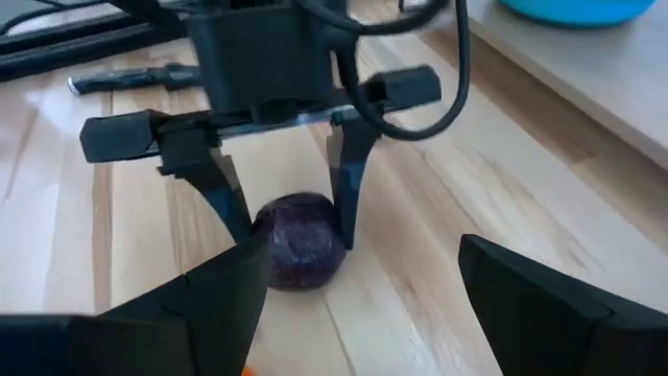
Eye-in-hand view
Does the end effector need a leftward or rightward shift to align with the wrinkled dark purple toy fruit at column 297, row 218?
left
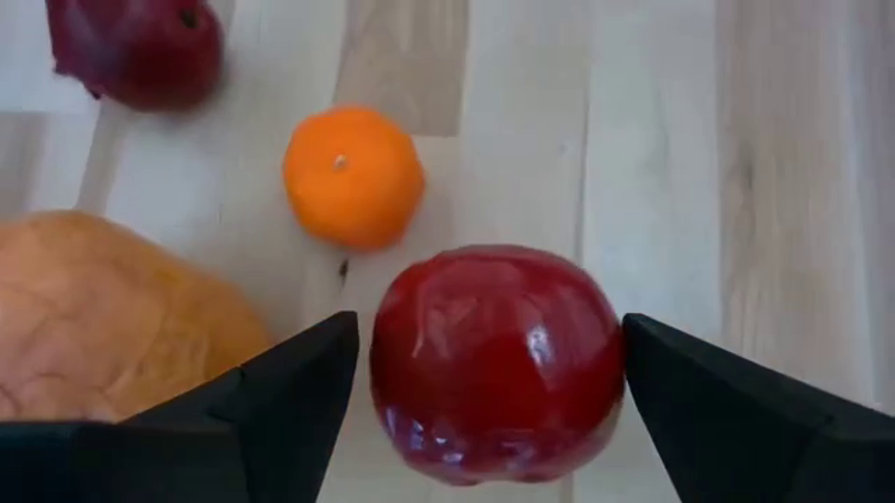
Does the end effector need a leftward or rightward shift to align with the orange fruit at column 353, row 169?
left
